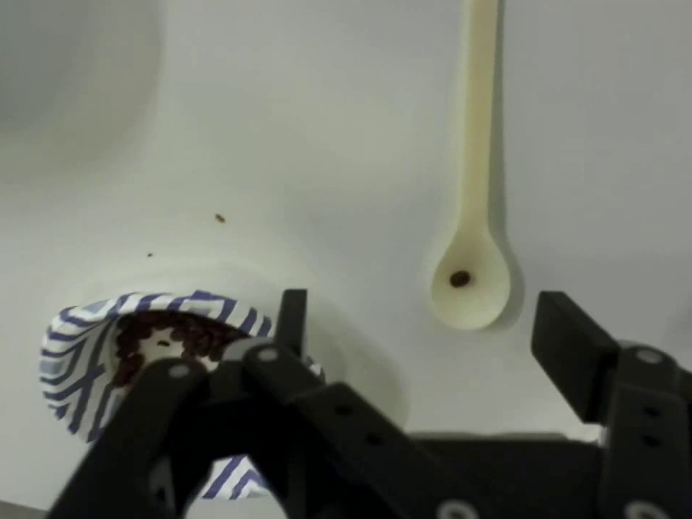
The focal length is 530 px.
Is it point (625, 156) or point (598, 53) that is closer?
point (598, 53)

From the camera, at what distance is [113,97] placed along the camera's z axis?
21.6 centimetres

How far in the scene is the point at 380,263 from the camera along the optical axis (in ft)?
0.824

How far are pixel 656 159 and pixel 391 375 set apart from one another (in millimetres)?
160

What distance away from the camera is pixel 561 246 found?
0.789 ft

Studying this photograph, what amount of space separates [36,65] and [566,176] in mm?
222

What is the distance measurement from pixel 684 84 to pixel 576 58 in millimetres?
42

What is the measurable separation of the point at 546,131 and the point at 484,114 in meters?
0.026

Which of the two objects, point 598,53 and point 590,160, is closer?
point 598,53

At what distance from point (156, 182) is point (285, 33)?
88mm

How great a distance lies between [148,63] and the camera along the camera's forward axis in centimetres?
20.7

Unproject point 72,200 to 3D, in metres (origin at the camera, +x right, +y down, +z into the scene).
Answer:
(-0.128, -0.028, 0.243)

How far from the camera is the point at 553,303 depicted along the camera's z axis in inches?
6.07

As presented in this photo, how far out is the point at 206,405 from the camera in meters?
0.108

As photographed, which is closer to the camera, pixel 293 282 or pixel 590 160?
pixel 590 160

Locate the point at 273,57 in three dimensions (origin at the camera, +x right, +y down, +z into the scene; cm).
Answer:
(-2.8, -7.8, 20.3)

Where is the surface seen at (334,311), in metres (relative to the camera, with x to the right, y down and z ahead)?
(-0.006, 0.026, 0.269)

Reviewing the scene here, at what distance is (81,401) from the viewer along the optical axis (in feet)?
0.932

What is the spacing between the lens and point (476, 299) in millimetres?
259

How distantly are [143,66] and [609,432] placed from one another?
0.201 metres

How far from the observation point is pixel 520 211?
0.232 m

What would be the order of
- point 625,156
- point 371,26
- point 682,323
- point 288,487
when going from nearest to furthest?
1. point 288,487
2. point 371,26
3. point 625,156
4. point 682,323

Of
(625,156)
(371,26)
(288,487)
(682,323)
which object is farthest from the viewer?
(682,323)
